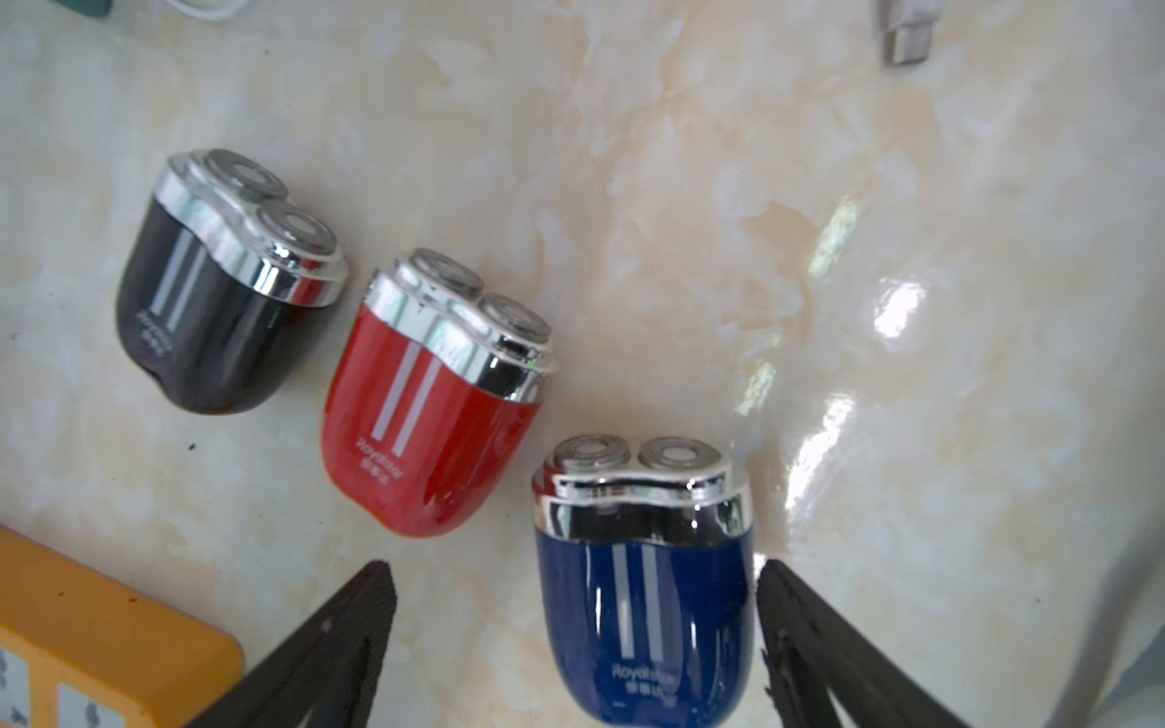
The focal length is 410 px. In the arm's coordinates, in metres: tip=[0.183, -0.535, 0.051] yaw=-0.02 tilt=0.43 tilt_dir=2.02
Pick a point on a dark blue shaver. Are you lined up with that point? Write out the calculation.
Dark blue shaver: at (645, 524)
Spot straight below the gripper: (579, 579)
Gap right in the image ≈ 0.015 m
Gap up in the image ≈ 0.014 m
Image right, in the arm's axes = (cos(yaw), sin(yaw)) = (cos(-0.02), sin(-0.02)) = (1.000, -0.020)
Image up, in the arm's axes = (-sin(yaw), cos(yaw)) = (0.020, 1.000)
Move = gap right × image right + gap up × image up = 0.015 × (1.000, -0.020) + 0.014 × (0.020, 1.000) = (0.015, 0.014) m
Target = tip + move = (0.183, -0.535) + (0.015, 0.014) = (0.198, -0.521) m
Distance to move = √(0.015² + 0.014²) = 0.021 m
Lined up (within 0.02 m)? 0.021 ≥ 0.02, so no
